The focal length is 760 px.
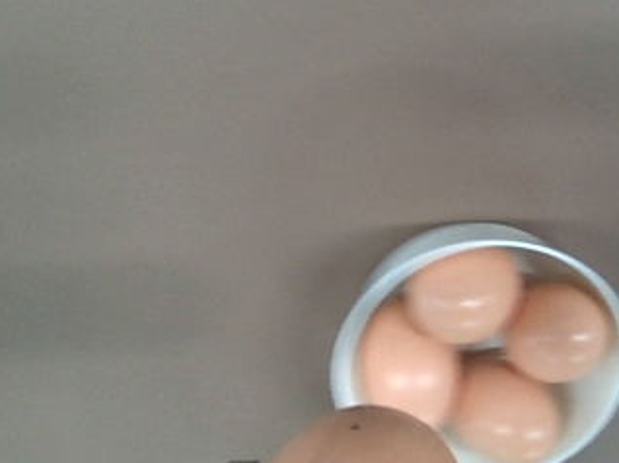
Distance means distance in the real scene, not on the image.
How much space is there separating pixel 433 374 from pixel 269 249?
8.6cm

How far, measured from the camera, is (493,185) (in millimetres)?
306

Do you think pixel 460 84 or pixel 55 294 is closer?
pixel 460 84

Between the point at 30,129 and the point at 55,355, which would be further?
the point at 55,355

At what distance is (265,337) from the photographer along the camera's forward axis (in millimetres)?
341

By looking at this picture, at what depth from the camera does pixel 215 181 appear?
1.025 feet

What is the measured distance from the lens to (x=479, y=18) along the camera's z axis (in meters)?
0.28

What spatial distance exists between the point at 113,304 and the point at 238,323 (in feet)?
0.17

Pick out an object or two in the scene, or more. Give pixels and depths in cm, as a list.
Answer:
- bowl (598,415): 30.1 cm

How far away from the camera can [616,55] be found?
28.2cm

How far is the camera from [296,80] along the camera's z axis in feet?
0.96

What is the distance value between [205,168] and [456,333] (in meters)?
0.12

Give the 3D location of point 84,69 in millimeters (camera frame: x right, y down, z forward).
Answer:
(-83, -61, 297)

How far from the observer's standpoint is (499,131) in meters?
0.30

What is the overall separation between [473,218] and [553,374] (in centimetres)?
7.2

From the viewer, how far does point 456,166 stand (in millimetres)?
304

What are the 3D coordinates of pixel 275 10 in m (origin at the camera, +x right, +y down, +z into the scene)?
(-0.012, -0.082, 0.283)

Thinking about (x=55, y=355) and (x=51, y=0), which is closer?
(x=51, y=0)
